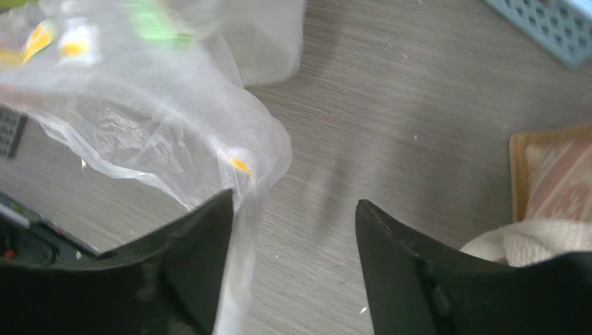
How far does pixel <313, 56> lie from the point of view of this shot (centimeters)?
Around 36.1cm.
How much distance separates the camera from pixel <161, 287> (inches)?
Around 2.9in.
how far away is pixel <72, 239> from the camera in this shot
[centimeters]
Around 42.5cm.
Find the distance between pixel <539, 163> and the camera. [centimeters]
Around 29.3cm.
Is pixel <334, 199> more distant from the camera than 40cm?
Nope.
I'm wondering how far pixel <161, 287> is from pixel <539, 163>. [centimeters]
Around 35.0cm.
